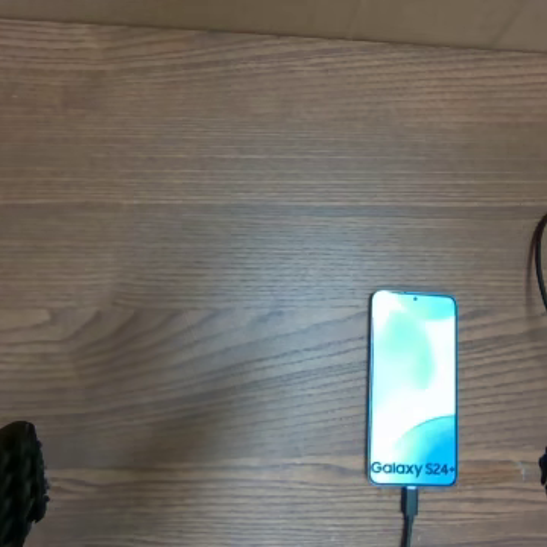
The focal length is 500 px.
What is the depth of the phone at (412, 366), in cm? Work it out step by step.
True span ~ 15.8 cm
Edges: (412, 292), (412, 485)
Span in the image = 485 - 292 = 193 px
Depth = focal length * true span / span in the image = 500 * 15.8 / 193 = 40.9 cm
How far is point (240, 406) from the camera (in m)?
0.400
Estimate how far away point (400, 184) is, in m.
0.448
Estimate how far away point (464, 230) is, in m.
0.448
